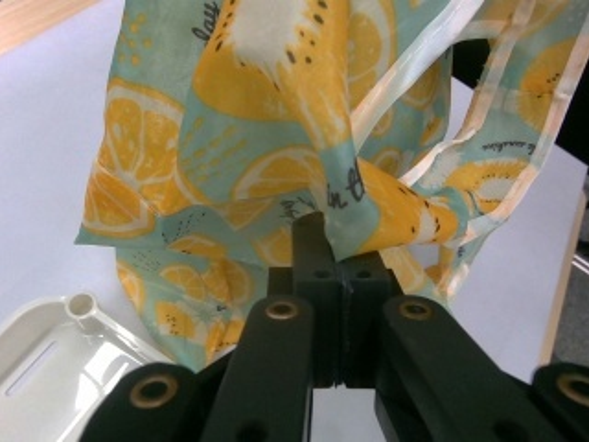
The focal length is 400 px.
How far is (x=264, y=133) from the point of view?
0.085 meters

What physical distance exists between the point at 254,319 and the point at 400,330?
0.025 m

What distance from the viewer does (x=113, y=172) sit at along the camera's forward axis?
12.9cm

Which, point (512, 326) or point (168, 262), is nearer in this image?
point (168, 262)

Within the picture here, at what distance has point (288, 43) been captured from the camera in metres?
0.069

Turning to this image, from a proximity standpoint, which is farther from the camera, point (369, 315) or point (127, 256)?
point (127, 256)

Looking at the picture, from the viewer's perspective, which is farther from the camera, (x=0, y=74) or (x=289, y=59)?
(x=0, y=74)

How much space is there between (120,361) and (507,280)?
32.1 centimetres

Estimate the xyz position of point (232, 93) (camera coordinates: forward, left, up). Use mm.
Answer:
(80, 12, 26)

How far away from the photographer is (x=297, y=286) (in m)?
0.080

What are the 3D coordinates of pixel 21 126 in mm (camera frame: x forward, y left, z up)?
(295, 207, 72)

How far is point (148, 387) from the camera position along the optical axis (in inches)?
2.23

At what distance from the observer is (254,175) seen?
96 mm

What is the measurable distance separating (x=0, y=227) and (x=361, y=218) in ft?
0.902

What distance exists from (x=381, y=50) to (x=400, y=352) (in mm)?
62

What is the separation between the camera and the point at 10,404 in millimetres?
219

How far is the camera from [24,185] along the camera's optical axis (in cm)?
27.7

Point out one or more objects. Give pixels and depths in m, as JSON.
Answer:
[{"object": "bag fabric", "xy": [265, 166], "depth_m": 0.093}]
